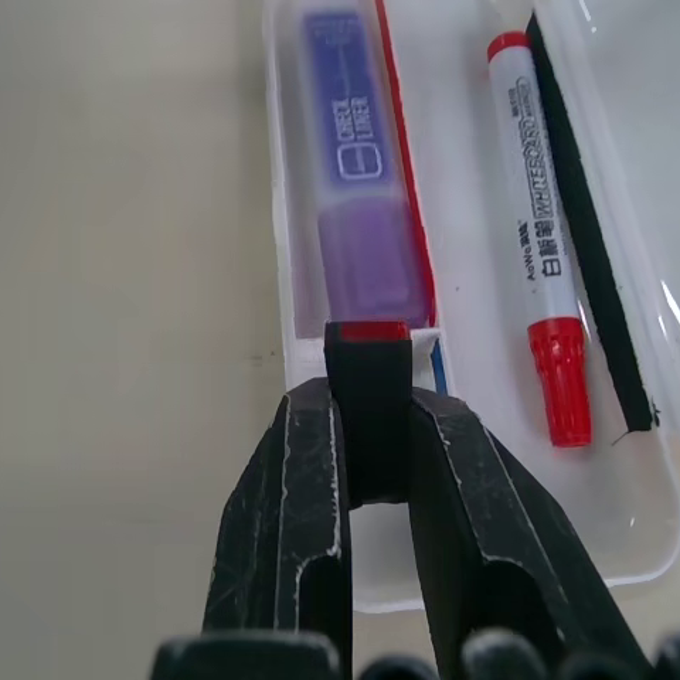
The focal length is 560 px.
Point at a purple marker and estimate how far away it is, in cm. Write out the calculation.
Position in the image: (373, 275)
Edges: (313, 174), (400, 161)
Apparent span = sqrt((400 - 313)**2 + (174 - 161)**2) = 88 px
True span ~ 2.5 cm
Depth = focal length * true span / apparent span = 560 * 2.5 / 88 = 15.9 cm
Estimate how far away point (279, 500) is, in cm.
6.5
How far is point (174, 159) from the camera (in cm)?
17.3
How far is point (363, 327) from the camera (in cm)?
9.2
